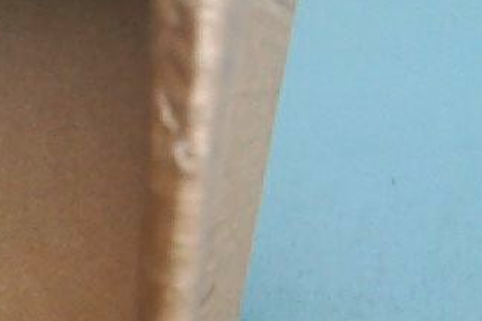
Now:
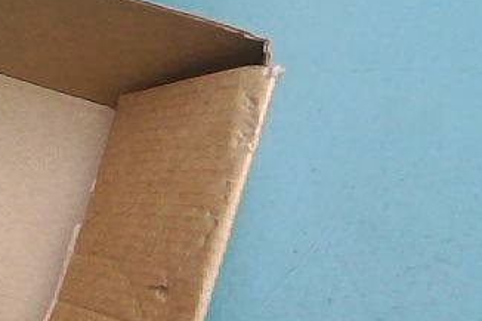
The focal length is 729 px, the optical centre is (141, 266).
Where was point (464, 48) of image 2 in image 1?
[367, 134]
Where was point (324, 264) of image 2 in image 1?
out of view
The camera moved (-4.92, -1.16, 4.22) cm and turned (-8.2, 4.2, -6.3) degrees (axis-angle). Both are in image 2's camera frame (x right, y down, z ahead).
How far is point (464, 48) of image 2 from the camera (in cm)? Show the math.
In image 1: (367, 134)
Lens distortion: small
Without the rotation = (367, 134) rotated by (8.2, -4.2, 6.3) degrees = (335, 50)
Disparity in x = 335 − 464 = -129 px
Pixels from centre = 335 − 141 = 194 px
Depth = (focal length × move right − pixels from centre × move ahead) ÷ disparity = (729 × (-4.92) − 194 × 4.22) ÷ (-129) = (-3586.68 − 818.68) ÷ (-129) = -4405.36 ÷ (-129) = 34.2 cm
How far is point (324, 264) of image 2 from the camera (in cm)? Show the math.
In image 1: out of view, so can't triangulate
Depth ≈ 33.5 cm
